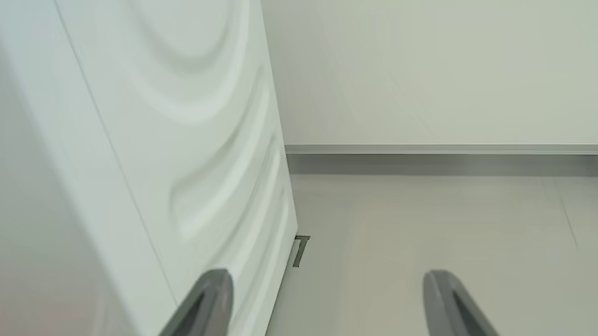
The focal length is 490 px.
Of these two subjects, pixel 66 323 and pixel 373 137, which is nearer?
pixel 66 323

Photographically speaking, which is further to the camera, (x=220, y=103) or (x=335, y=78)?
(x=335, y=78)

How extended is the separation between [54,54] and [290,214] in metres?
0.609

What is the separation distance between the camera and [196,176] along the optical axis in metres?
0.487

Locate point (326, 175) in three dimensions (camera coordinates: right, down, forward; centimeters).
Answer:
(5.6, 1.9, 113.1)

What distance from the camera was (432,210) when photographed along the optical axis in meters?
0.950

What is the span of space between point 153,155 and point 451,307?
342 millimetres

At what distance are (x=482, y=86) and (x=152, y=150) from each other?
687mm

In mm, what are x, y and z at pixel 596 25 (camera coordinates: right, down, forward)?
(473, -225, 838)

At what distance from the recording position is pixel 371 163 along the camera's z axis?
1.153m

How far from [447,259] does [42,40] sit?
0.682 meters

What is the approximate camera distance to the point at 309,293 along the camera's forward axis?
787mm

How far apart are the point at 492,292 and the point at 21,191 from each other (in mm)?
657

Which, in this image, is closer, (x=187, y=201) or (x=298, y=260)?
(x=187, y=201)

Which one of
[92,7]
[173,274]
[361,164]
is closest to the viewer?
[92,7]

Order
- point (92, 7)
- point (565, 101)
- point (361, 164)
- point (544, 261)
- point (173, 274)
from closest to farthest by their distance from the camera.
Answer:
point (92, 7), point (173, 274), point (544, 261), point (565, 101), point (361, 164)

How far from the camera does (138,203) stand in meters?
0.376

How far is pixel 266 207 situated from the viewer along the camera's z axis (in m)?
0.725

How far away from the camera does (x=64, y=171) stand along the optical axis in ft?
0.997

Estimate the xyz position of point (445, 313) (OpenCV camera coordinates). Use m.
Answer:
(0.030, 0.030, 0.098)

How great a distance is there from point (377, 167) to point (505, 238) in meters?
0.361

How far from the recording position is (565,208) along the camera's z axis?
2.968 ft

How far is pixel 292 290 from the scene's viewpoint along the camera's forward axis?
0.797m
